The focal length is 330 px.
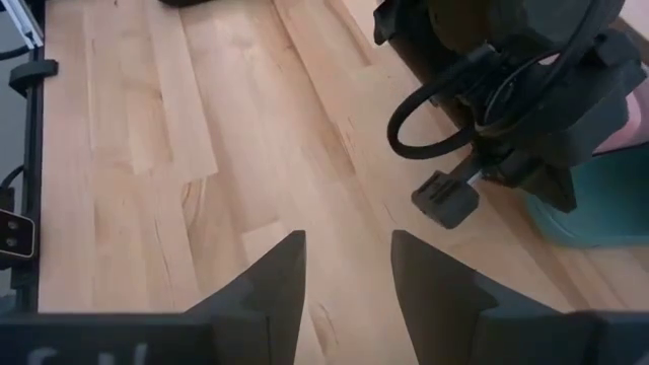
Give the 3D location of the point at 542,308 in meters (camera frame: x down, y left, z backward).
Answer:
(0.024, -0.042, -0.062)

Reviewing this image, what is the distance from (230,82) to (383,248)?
28.1 cm

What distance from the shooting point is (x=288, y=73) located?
0.422 m

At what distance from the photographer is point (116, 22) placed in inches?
19.17

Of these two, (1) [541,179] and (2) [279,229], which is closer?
(1) [541,179]

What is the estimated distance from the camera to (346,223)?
33.0cm

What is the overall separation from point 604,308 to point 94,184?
52.1 cm

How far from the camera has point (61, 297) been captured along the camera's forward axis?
1.034ft

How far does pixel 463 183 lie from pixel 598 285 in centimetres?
17.8

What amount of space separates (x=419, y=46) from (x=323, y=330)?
240 mm

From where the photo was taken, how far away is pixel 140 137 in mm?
392

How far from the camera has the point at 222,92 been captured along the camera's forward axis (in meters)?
0.415

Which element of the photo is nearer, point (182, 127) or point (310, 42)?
point (182, 127)

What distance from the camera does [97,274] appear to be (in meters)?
0.323

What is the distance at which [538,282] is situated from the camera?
0.295 m

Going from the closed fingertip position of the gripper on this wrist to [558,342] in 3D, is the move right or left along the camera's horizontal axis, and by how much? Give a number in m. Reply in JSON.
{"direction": "right", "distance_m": 0.020}

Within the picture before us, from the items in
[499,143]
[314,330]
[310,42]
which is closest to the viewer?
[499,143]

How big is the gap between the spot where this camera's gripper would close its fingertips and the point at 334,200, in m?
0.232

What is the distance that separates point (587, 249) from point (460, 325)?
0.327 metres

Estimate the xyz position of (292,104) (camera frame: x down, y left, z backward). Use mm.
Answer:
(-96, 36, -399)

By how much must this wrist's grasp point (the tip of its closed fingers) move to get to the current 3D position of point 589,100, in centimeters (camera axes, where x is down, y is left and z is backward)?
(-6.3, -13.4, -6.7)

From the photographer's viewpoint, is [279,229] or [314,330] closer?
[314,330]

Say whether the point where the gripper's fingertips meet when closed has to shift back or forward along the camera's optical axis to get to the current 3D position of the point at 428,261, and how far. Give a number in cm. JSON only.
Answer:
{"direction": "back", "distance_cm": 2.9}

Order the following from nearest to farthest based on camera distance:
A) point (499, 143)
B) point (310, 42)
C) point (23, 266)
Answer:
point (499, 143)
point (23, 266)
point (310, 42)

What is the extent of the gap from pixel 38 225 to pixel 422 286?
421 mm

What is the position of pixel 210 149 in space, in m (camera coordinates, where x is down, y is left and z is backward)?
(-0.040, 0.129, -0.378)

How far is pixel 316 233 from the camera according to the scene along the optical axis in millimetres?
327
